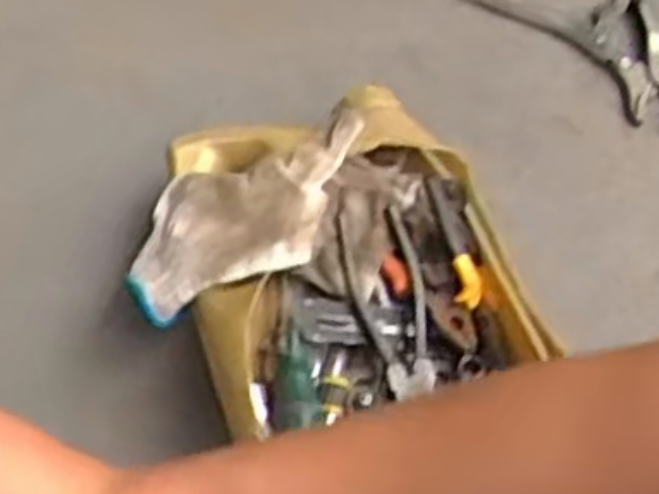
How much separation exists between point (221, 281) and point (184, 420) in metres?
0.14

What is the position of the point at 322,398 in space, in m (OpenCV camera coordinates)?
(-0.005, 0.100, 0.776)

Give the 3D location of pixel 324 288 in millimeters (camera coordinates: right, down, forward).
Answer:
(-4, 29, 817)

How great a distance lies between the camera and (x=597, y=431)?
386 mm

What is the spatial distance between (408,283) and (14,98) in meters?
0.40

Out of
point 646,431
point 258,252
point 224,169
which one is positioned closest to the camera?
point 646,431

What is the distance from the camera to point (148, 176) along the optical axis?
896 mm

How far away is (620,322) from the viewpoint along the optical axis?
878 mm

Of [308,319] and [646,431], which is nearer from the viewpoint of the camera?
[646,431]

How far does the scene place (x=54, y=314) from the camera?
839mm

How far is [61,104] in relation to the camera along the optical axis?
99.5 cm

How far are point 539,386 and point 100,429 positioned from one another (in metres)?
0.50

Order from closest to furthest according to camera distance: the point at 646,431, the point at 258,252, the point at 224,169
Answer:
the point at 646,431, the point at 258,252, the point at 224,169

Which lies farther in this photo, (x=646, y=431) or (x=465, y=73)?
(x=465, y=73)

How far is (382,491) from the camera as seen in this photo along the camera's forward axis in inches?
16.10

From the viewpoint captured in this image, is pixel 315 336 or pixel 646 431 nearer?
pixel 646 431

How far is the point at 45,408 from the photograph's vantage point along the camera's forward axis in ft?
2.70

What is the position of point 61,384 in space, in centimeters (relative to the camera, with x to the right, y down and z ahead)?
(-18.8, 9.6, 82.2)

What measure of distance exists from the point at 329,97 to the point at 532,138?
0.546ft

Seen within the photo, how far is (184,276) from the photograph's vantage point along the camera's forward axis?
2.510 feet

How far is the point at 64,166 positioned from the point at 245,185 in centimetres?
23.5

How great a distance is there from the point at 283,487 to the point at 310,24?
0.60 metres

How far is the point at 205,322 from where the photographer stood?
2.527ft
